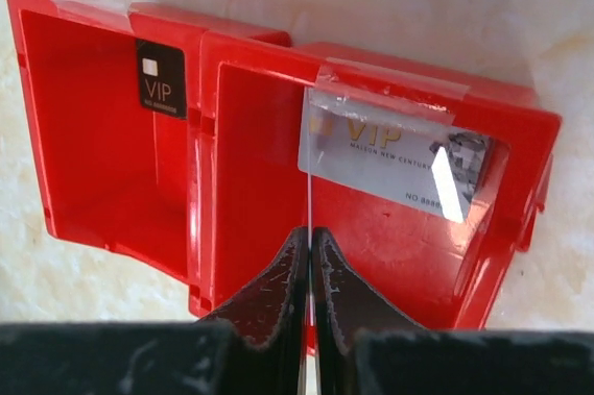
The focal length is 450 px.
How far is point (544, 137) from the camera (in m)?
0.12
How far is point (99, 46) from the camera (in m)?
0.24
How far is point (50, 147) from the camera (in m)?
0.24
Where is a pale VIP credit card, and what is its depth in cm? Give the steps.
Location: (399, 164)
Endpoints: (302, 131), (478, 181)
Span in the image = sqrt((478 - 302)**2 + (181 - 131)**2) = 183 px
Actual span ~ 8.4 cm
Depth = focal length * actual span / span in the image = 450 * 8.4 / 183 = 20.7 cm
